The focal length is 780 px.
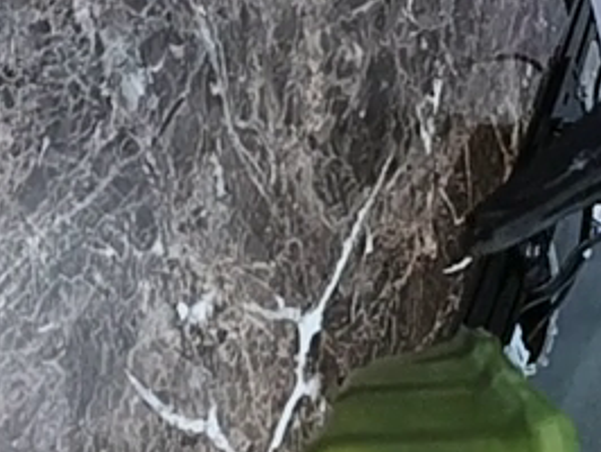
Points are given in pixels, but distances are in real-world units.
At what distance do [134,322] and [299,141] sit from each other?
0.108m

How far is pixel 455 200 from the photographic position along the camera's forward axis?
0.440 meters

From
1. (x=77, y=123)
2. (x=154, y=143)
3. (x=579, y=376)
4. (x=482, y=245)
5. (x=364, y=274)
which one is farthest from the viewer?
(x=579, y=376)

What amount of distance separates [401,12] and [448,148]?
0.087m

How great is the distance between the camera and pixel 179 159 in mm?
259

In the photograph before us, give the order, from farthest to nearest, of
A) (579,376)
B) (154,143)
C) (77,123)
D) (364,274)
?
1. (579,376)
2. (364,274)
3. (154,143)
4. (77,123)

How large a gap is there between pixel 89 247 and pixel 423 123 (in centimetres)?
22.4

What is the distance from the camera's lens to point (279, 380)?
0.309m

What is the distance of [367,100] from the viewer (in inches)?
13.99

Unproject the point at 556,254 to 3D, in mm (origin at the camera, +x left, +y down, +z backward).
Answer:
(-196, 25, -575)

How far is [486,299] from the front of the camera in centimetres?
48.2

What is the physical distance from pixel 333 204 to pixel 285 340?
0.064 meters

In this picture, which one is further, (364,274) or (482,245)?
(364,274)

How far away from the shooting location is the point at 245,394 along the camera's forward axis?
0.291m

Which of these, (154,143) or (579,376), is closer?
(154,143)

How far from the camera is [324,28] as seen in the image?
0.324 m

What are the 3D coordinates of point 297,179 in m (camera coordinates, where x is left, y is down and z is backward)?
(0.001, -0.019, -0.313)

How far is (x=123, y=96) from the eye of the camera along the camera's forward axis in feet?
0.773

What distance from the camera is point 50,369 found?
21.8 cm

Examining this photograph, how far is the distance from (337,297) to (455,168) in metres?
0.134

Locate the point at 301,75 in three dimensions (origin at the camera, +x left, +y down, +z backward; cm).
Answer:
(0.0, -6.1, -31.3)

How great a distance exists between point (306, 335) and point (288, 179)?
6.6cm

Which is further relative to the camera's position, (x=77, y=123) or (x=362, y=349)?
(x=362, y=349)
